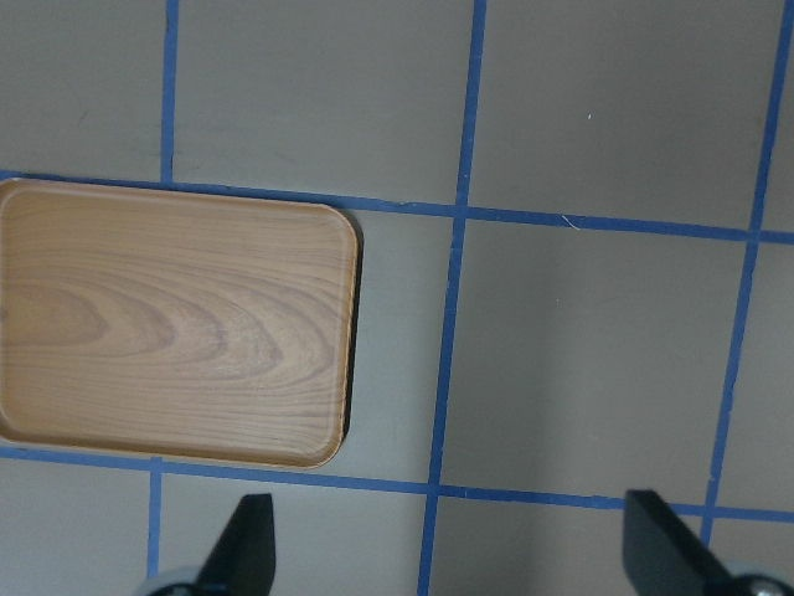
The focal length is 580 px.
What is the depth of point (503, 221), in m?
0.475
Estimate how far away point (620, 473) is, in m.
0.499
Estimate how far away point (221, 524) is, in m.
0.509
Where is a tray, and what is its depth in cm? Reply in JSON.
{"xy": [178, 323], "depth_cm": 48.7}
